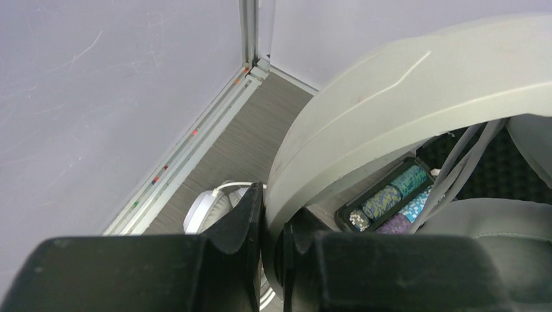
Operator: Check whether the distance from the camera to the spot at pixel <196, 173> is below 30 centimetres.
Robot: No.
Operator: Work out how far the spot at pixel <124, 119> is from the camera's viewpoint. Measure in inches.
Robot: 17.7 inches.
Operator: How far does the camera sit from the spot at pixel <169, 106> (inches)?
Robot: 21.4 inches.
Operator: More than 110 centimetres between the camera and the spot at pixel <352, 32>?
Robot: No.
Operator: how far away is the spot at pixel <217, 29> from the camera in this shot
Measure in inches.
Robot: 21.1 inches.
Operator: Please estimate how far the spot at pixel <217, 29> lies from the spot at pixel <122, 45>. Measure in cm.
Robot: 21.8 centimetres.
